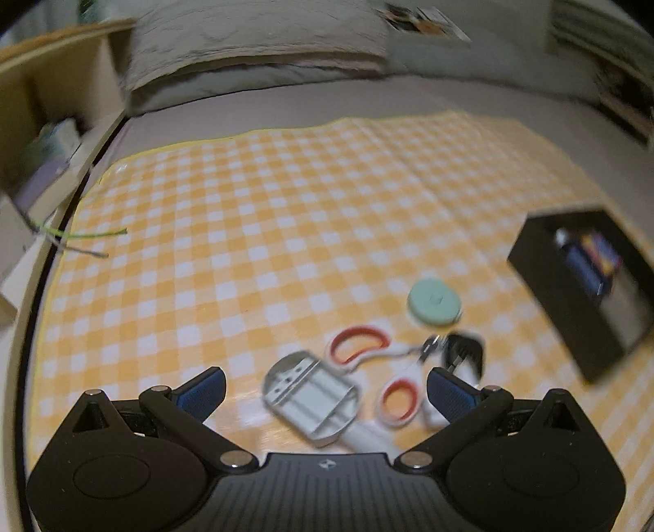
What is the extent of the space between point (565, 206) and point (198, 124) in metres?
0.720

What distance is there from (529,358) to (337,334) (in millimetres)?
187

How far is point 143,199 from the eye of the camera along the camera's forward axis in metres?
0.357

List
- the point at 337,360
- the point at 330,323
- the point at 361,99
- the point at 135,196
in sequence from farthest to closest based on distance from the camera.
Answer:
the point at 361,99
the point at 135,196
the point at 330,323
the point at 337,360

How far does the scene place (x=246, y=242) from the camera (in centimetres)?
31.6

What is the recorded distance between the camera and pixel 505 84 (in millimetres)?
826

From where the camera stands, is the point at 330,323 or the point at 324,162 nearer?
the point at 330,323

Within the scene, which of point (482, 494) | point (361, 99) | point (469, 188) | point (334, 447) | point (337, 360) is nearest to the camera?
point (482, 494)

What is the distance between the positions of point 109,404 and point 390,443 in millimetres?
167

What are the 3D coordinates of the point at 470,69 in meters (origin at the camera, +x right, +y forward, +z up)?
(0.519, 0.773, 0.819)

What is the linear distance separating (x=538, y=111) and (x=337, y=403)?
3.691 ft

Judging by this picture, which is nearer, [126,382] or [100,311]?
[126,382]

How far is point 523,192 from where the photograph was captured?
402 millimetres

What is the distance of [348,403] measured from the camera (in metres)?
0.195

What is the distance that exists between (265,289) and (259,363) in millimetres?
75

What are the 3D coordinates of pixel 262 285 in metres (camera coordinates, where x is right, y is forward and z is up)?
(-0.059, 0.280, 0.011)

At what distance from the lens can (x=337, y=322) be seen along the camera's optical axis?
26.1 centimetres

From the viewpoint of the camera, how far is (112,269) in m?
0.280

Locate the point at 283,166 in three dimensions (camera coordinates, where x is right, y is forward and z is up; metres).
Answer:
(-0.062, 0.418, 0.193)

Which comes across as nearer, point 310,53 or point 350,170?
point 350,170

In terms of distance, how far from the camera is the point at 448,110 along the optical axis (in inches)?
23.28

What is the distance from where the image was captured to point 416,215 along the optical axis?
36.1 centimetres

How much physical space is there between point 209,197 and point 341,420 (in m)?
0.321
